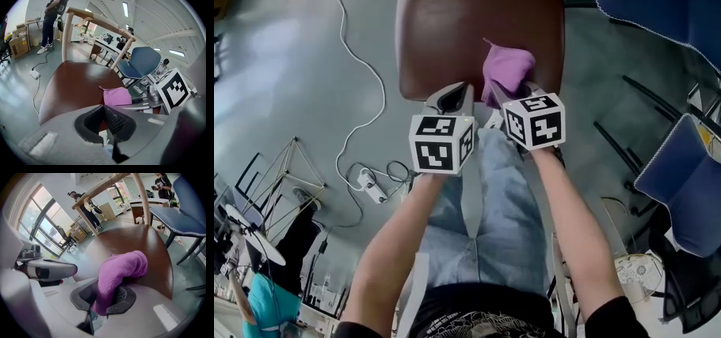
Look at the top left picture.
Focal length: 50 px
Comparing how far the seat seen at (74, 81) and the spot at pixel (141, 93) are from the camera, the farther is the spot at pixel (141, 93).
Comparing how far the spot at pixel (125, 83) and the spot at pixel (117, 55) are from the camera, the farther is the spot at pixel (125, 83).
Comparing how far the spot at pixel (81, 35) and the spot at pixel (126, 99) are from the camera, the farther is the spot at pixel (81, 35).
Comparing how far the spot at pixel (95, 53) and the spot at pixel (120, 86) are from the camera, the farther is the spot at pixel (95, 53).
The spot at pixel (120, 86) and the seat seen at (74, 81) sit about 22.9 cm from each other.
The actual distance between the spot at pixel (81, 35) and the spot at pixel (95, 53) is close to 250.1 cm.
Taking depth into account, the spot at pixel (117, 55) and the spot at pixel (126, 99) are 89.1 cm apart.
